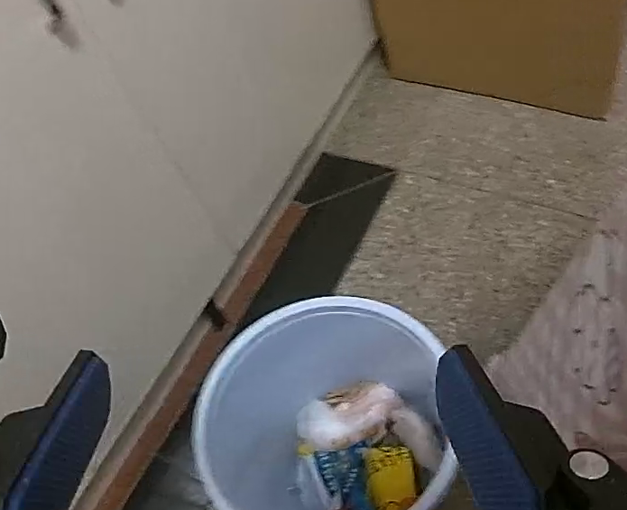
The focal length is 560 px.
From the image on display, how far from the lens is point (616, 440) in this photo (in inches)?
8.88

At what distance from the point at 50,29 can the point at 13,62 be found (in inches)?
1.97

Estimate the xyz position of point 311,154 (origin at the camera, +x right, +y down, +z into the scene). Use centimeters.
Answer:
(-0.2, -17.5, 96.7)

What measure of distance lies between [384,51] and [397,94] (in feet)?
0.280

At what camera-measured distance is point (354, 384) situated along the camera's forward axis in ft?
2.211

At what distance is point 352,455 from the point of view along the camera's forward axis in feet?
2.088

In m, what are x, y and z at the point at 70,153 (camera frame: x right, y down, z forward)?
(-0.245, -0.101, 0.519)

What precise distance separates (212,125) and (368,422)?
0.419 m

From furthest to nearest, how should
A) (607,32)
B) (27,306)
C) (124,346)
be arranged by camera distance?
(607,32) > (124,346) > (27,306)

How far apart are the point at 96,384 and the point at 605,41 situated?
0.900 meters

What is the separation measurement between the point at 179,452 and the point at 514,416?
0.761 meters

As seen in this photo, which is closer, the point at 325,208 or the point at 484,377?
the point at 484,377

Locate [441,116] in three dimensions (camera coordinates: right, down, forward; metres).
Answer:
(0.236, -0.248, 0.975)

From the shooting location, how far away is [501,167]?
2.895 ft

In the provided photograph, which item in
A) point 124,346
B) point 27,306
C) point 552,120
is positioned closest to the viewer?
point 27,306

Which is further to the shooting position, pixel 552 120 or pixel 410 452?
pixel 552 120

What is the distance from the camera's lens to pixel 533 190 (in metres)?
0.844

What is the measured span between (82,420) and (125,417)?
685 millimetres

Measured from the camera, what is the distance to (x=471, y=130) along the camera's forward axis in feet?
3.084

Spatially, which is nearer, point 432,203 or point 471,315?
point 471,315

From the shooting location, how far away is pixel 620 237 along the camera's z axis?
0.696 ft

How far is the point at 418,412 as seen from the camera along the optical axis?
63.0 cm

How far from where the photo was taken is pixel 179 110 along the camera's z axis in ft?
2.081
